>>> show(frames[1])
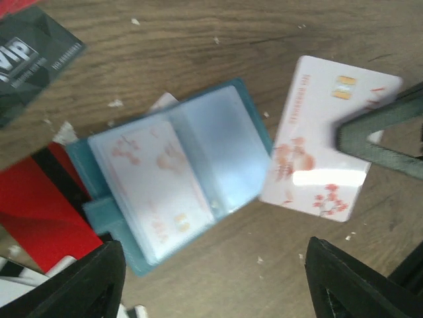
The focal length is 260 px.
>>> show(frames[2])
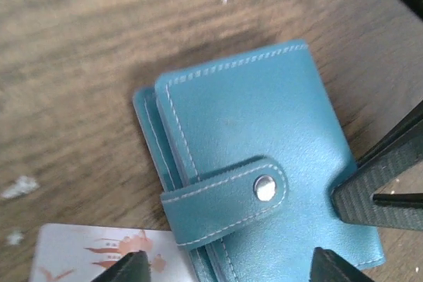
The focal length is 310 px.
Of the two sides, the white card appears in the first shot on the right.
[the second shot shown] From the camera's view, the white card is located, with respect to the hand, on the left.
